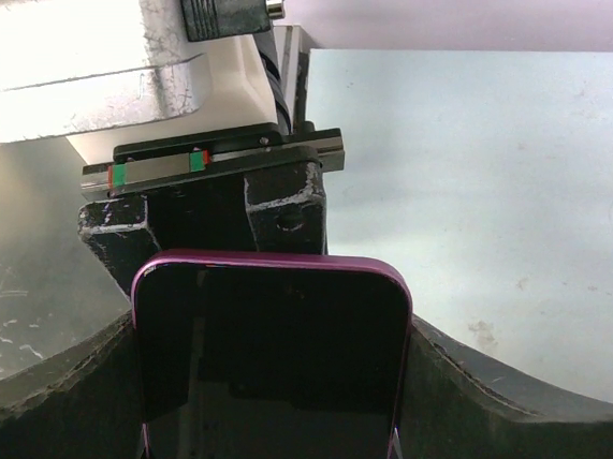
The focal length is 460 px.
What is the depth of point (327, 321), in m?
0.12
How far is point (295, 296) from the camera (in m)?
0.11
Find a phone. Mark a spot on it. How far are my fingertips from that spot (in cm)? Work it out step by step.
Where the fingertips would meet: at (268, 313), depth ≈ 14.9 cm
Phone: at (272, 331), depth ≈ 11.7 cm
Forward = object depth − fingertip depth = 11.7 − 14.9 = -3.2 cm
Right of the fingertips ≈ 0.1 cm
Down from the fingertips ≈ 0.1 cm
Straight-line distance = √(forward² + right² + down²) = √((-3.2)² + 0.1² + 0.1²) = 3.2 cm
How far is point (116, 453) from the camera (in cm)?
10.8
